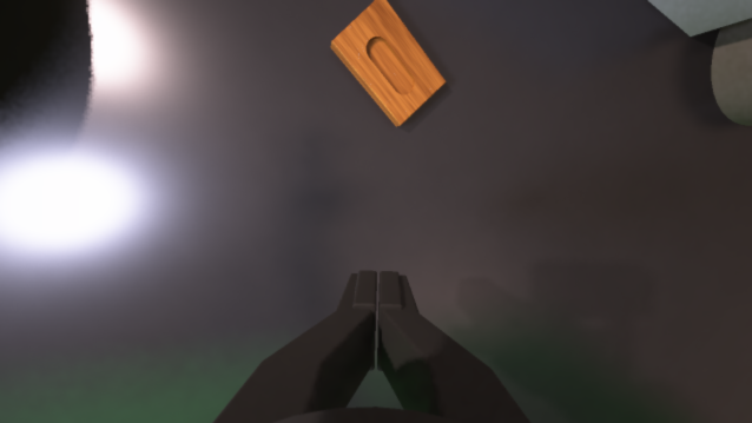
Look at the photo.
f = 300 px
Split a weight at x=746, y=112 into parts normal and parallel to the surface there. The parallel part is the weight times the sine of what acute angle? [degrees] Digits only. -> 90
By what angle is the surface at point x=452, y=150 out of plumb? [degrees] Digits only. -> 90
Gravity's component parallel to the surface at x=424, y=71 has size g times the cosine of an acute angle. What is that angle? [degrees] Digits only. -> 90
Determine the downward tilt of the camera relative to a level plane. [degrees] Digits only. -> 74
